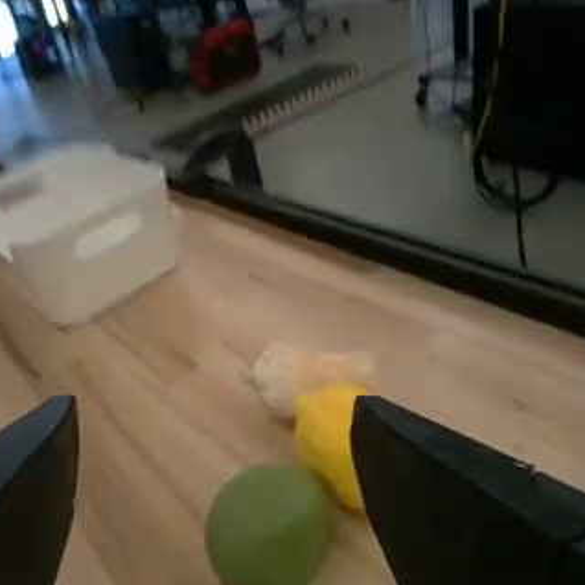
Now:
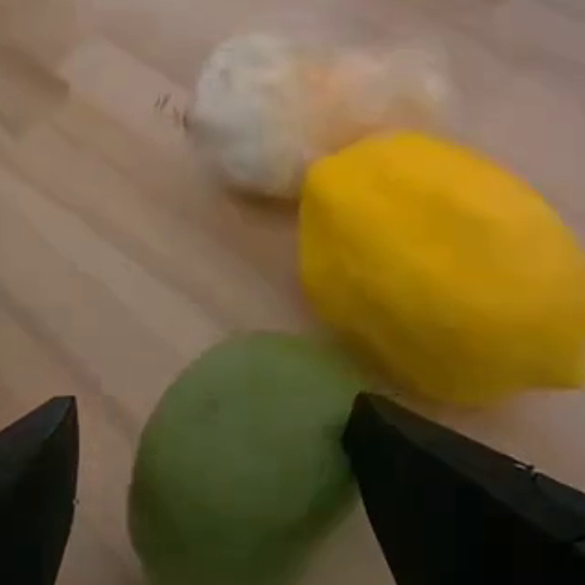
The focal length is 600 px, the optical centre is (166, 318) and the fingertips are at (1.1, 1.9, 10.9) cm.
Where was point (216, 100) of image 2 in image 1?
[261, 370]
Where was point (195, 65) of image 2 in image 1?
[257, 356]
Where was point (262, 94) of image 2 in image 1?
[281, 367]
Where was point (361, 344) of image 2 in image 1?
[315, 477]
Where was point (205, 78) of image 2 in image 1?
[258, 361]
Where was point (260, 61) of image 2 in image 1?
[282, 353]
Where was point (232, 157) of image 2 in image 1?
[267, 395]
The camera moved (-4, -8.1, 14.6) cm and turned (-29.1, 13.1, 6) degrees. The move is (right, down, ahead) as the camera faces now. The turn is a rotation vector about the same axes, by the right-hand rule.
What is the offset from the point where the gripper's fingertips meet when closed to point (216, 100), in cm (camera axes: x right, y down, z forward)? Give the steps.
In image 1: (261, 370)
Lens distortion: small
Without the rotation = (261, 370) rotated by (29.1, -13.1, -6) degrees = (110, 45)
Disparity in x = 110 − 216 = -106 px
Pixels from centre = 110 − 166 = -56 px
Depth = (focal length × move right − pixels from centre × move ahead) / disparity = (600 × (-4) − (-56) × 14.6) / (-106) = (-2400 − (-817.6)) / (-106) = -1582.4 / (-106) = 14.9 cm
Right of the camera = (x − centre x) × depth / focal length = (216 − 166) × 14.9 / 600 = 1.2 cm
Down from the camera = (y − centre y) × depth / focal length = (100 − 318) × 14.9 / 600 = -5.4 cm
From the fingertips = (right, down, depth) − fingertips = (1.2, -5.4, 14.9) − (1.1, 1.9, 10.9) = (0.1, -7.3, 4.0) cm
Between the fingers? no
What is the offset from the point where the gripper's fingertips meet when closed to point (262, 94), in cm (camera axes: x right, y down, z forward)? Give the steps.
In image 1: (281, 367)
Lens distortion: small
Without the rotation = (281, 367) rotated by (29.1, -13.1, -6) degrees = (132, 40)
Disparity in x = 132 − 262 = -130 px
Pixels from centre = 132 − 166 = -34 px
Depth = (focal length × move right − pixels from centre × move ahead) / disparity = (600 × (-4) − (-34) × 14.6) / (-130) = (-2400 − (-496.4)) / (-130) = -1903.6 / (-130) = 14.6 cm
Right of the camera = (x − centre x) × depth / focal length = (262 − 166) × 14.6 / 600 = 2.3 cm
Down from the camera = (y − centre y) × depth / focal length = (94 − 318) × 14.6 / 600 = -5.5 cm
From the fingertips = (right, down, depth) − fingertips = (2.3, -5.5, 14.6) − (1.1, 1.9, 10.9) = (1.2, -7.4, 3.7) cm
Between the fingers? no
